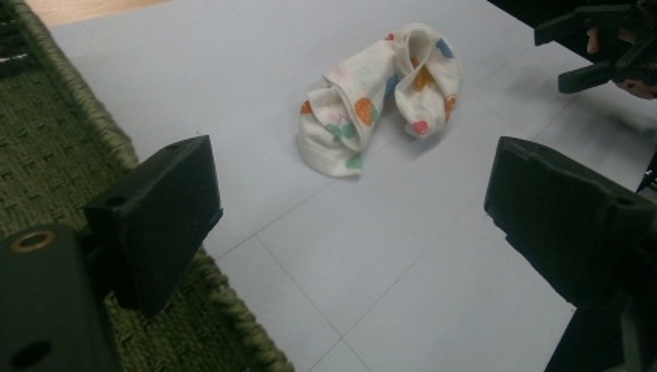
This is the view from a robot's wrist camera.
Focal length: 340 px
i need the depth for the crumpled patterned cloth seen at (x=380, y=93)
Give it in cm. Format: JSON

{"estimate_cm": 30.1}

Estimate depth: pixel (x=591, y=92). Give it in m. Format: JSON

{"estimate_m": 0.448}

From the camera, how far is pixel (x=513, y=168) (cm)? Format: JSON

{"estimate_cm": 8.8}

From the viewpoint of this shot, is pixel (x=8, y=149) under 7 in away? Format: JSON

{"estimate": false}

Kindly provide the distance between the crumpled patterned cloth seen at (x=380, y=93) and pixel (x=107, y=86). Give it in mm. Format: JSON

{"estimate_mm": 241}

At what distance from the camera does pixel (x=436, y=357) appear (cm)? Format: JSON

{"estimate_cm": 21.6}

